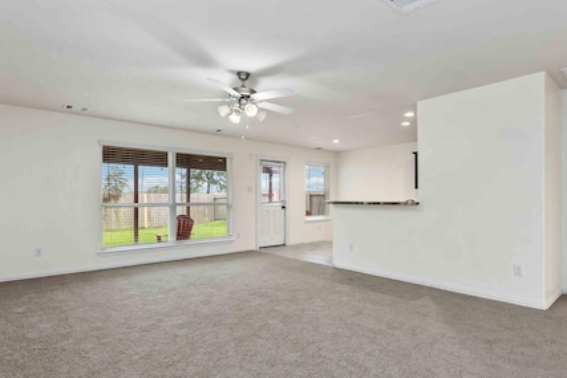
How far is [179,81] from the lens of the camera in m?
3.78

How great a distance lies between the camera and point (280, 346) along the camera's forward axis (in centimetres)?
248

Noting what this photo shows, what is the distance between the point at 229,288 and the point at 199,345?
5.44 feet

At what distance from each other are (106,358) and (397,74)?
3.56 meters

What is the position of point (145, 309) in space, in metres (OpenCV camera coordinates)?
(-1.39, 1.24, 3.46)

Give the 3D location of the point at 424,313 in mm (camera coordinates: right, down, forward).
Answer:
(1364, 1208, 3105)

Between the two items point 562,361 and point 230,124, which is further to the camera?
point 230,124

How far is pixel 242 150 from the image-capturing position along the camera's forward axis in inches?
288

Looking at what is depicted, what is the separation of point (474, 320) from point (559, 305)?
3.79 feet

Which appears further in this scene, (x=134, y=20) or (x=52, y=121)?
(x=52, y=121)

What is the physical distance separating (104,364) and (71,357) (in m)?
0.31

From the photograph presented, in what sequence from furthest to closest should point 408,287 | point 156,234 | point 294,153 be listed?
point 294,153
point 156,234
point 408,287

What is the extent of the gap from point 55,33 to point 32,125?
2907 mm

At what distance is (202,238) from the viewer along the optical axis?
6.69 m

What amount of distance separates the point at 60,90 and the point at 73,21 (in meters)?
1.98

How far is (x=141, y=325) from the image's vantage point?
3.01m

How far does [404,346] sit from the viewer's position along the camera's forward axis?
2403 mm

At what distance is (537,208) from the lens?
3238 millimetres

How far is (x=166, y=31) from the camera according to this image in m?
2.69

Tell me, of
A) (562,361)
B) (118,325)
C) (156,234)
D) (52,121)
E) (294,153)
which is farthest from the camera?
(294,153)

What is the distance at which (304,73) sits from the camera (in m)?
3.51

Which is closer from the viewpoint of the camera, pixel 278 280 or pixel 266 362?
pixel 266 362

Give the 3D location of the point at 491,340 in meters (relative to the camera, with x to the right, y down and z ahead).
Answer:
(1.63, 1.19, 2.47)
